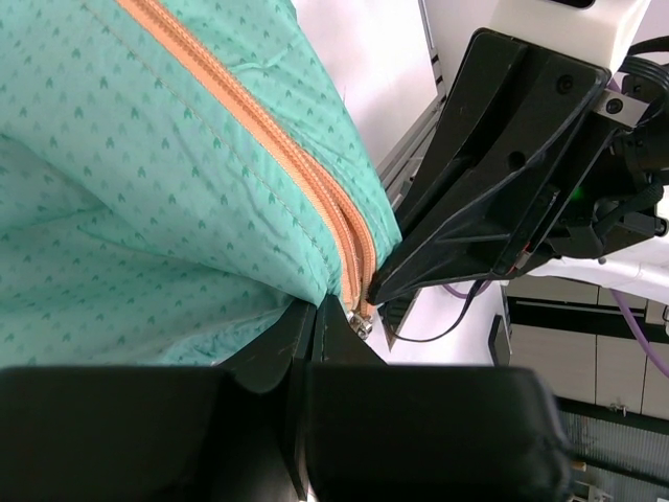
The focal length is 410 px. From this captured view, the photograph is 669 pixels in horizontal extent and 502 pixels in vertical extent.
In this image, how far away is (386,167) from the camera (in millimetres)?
436

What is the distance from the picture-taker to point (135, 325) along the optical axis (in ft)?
0.49

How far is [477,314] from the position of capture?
2.361 feet

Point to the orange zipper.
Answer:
[261, 120]

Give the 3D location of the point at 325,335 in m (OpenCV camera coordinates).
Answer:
(-0.002, 0.020, 0.100)

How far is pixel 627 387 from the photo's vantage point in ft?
9.96

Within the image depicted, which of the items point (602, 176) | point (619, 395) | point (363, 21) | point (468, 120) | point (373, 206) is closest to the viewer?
point (373, 206)

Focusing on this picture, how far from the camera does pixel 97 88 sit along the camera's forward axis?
11.8 centimetres

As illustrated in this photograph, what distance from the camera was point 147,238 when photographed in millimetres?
137

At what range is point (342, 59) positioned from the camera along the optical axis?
1.197 ft

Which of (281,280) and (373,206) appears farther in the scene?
(373,206)

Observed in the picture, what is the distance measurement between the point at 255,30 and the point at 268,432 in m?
0.13

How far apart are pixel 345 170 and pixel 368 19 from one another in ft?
1.07

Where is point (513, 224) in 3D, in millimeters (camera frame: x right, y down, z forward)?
(83, -14, 190)

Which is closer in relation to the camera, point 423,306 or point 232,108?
point 232,108

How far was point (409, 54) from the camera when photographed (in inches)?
18.66

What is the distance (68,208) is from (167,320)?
53mm

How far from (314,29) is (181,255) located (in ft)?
0.88
